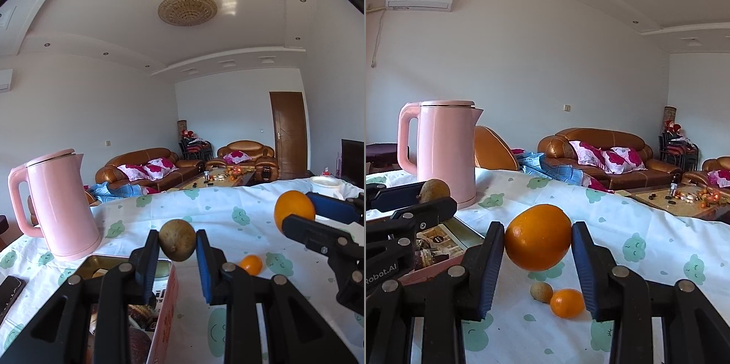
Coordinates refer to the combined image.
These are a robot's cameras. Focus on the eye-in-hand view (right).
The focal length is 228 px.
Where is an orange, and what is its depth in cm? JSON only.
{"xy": [538, 236], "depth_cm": 11.0}
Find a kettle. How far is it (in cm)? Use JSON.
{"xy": [439, 151], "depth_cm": 43.0}
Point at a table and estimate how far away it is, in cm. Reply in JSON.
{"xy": [663, 247], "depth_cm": 33.6}
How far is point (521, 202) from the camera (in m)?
0.484
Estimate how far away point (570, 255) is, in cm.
33.8
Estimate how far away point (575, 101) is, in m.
3.055
